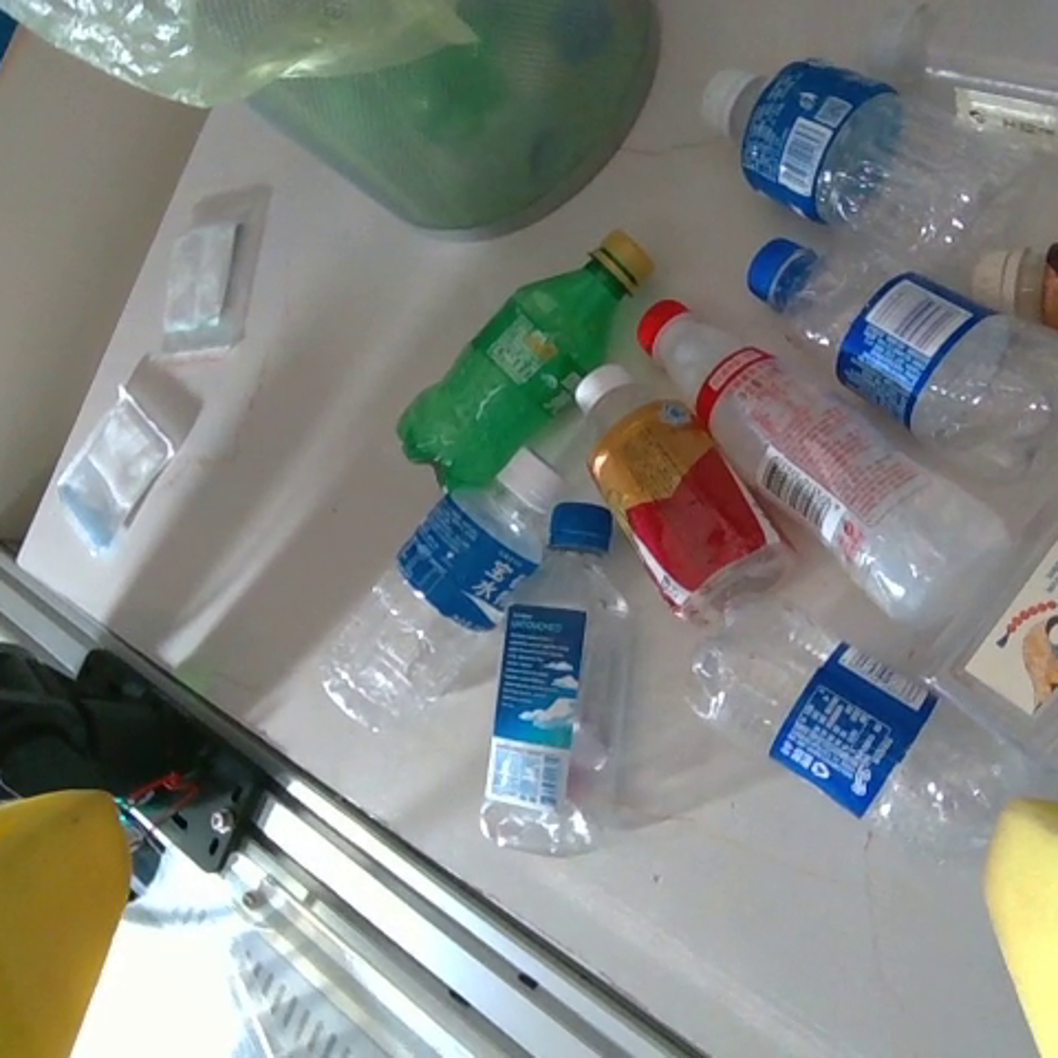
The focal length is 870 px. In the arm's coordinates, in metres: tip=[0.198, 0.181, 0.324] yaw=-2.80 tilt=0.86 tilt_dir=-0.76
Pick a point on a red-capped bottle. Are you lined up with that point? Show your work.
Red-capped bottle: pixel (836, 472)
Going straight down, the gripper lands at: (880, 792)
Gap right in the picture: about -0.006 m
Gap up in the picture: about 0.123 m
Picture right, in the arm's axes = (cos(yaw), sin(yaw)) = (cos(-2.80), sin(-2.80)) = (-0.942, -0.335)
Picture up, in the arm's axes = (-sin(yaw), cos(yaw)) = (0.335, -0.942)
Move = gap right * picture right + gap up * picture up = -0.006 * (-0.942, -0.335) + 0.123 * (0.335, -0.942) = (0.047, -0.114) m
Goal = tip + move = (0.198, 0.181) + (0.047, -0.114) = (0.245, 0.067) m
Distance to move = sqrt(0.047^2 + (-0.114)^2) = 0.123 m
Lined up (within 0.02 m)? 0.123 >= 0.02, so no
